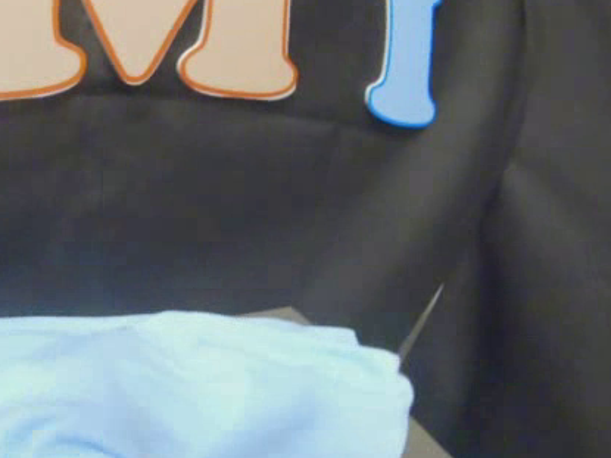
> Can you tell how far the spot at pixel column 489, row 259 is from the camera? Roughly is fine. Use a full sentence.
The z-distance from the camera to the spot at pixel column 489, row 259 is 37 inches.
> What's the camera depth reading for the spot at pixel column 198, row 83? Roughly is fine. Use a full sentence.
The camera depth at the spot at pixel column 198, row 83 is 17 inches.
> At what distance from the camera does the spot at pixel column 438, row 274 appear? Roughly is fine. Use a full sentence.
The distance from the camera to the spot at pixel column 438, row 274 is 34 inches.
